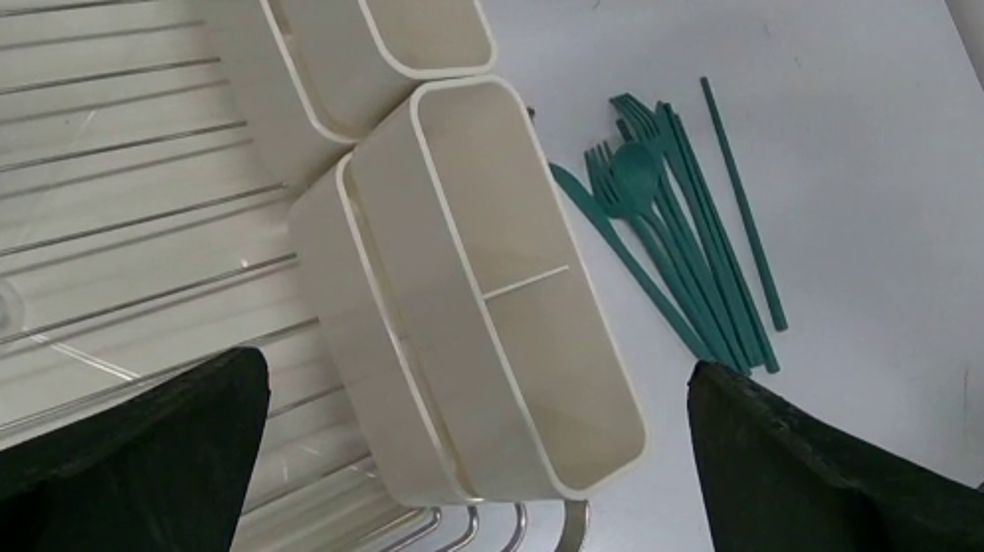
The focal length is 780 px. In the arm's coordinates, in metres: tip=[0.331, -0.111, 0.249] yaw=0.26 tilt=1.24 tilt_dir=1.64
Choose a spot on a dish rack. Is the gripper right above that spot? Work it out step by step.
Dish rack: pixel (80, 238)
Going straight down, the gripper lands at: (239, 460)
Offset right in the picture ≈ -0.076 m
Offset up in the picture ≈ 0.077 m
Picture right, in the arm's axes = (cos(yaw), sin(yaw)) = (cos(0.26), sin(0.26)) = (0.966, 0.257)
Picture up, in the arm's axes = (-sin(yaw), cos(yaw)) = (-0.257, 0.966)
Move = offset right · picture right + offset up · picture up = -0.076 · (0.966, 0.257) + 0.077 · (-0.257, 0.966) = (-0.093, 0.055) m
Goal = tip + move = (0.331, -0.111) + (-0.093, 0.055) = (0.238, -0.056) m
Length of the move = √((-0.093)² + 0.055²) = 0.108 m
Lined up (within 0.02 m)? 0.108 ≥ 0.02, so no
